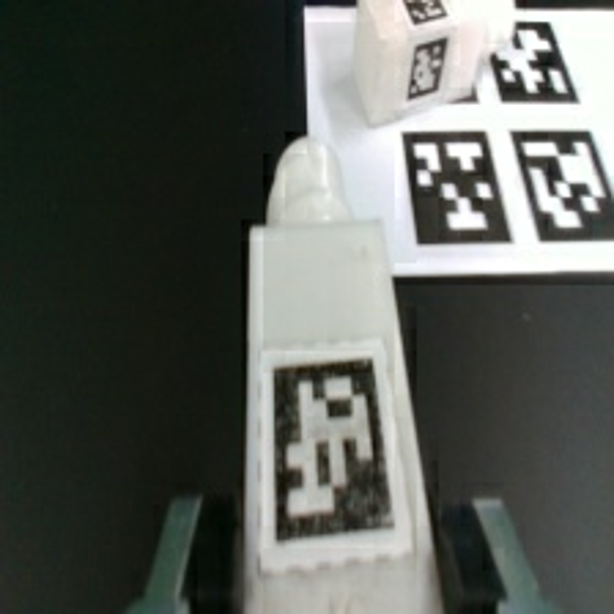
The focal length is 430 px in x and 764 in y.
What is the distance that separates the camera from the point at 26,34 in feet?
0.86

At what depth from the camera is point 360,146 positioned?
23.5cm

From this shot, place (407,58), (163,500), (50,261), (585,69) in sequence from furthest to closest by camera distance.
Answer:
(585,69) → (407,58) → (50,261) → (163,500)

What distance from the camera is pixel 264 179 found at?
0.737ft

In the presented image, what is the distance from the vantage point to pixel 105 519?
0.16 m

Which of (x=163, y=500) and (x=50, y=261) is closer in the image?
(x=163, y=500)

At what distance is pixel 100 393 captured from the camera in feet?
0.58

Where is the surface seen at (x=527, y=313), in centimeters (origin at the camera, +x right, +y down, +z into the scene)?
(9.9, 0.3, 19.9)

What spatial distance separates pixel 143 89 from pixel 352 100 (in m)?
0.12

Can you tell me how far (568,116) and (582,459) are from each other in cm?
12.8

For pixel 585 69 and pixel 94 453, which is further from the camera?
pixel 585 69

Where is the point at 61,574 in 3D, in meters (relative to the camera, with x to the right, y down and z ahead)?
(-0.088, 0.054, 0.152)

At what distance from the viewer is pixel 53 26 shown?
0.27m

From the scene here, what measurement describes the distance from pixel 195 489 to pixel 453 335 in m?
0.12

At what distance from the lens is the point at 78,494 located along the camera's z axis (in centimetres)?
16.3

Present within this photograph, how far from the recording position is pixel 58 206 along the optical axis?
0.699 feet

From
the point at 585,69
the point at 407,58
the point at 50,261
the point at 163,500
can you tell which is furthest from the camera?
the point at 585,69

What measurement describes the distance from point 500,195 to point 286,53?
0.430ft

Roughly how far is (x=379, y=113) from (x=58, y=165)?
169 mm

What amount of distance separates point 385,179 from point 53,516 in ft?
0.56

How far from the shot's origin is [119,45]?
0.858 feet

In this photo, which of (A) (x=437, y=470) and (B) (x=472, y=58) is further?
(B) (x=472, y=58)

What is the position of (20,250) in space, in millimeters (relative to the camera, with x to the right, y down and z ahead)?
(-136, -14, 203)
